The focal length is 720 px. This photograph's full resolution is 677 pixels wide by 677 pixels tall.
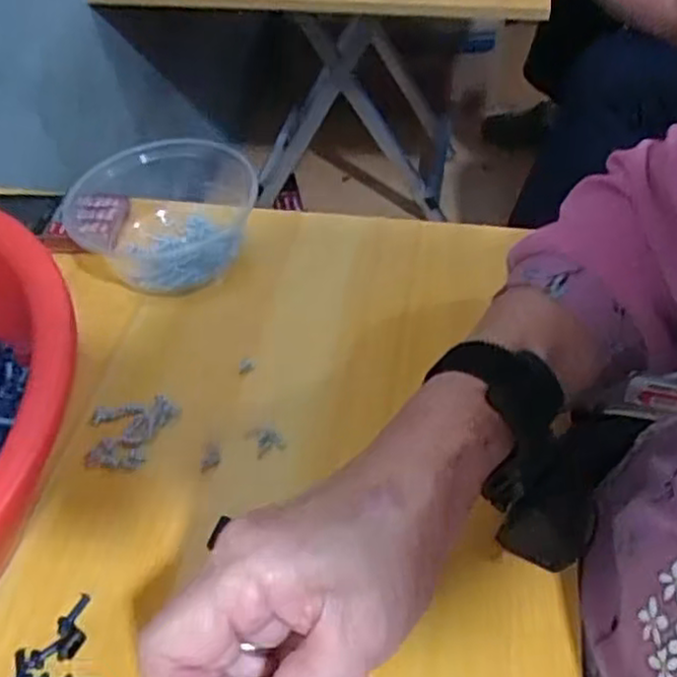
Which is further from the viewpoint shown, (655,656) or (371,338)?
(371,338)

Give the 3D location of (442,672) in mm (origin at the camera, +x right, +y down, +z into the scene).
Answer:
(50, 160, 354)

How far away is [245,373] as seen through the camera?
0.48 meters

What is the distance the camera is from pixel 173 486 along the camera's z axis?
1.375 ft

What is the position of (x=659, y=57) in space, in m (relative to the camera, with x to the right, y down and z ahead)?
(0.368, -0.322, 0.805)

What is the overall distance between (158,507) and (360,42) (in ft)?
3.40

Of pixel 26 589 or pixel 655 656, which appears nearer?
pixel 655 656

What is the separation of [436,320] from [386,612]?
0.27 metres

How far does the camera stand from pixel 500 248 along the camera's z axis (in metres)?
0.54

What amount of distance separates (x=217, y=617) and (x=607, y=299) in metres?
0.22

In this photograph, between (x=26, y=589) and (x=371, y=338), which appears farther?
(x=371, y=338)

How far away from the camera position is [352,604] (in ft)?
0.84

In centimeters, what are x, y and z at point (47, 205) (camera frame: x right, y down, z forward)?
(-24.4, -11.3, 60.1)

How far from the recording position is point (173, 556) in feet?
1.29

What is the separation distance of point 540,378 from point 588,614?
13.2 centimetres

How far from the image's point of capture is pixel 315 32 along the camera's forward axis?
3.802ft

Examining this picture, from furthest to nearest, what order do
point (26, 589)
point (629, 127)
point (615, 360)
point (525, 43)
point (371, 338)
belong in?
point (525, 43), point (629, 127), point (371, 338), point (26, 589), point (615, 360)

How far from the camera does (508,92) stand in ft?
5.05

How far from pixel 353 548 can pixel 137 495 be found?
0.667 ft

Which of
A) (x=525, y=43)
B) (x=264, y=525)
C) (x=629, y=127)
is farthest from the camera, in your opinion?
(x=525, y=43)

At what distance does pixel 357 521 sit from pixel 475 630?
0.478 ft

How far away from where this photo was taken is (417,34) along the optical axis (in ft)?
4.47

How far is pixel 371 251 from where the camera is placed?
544mm
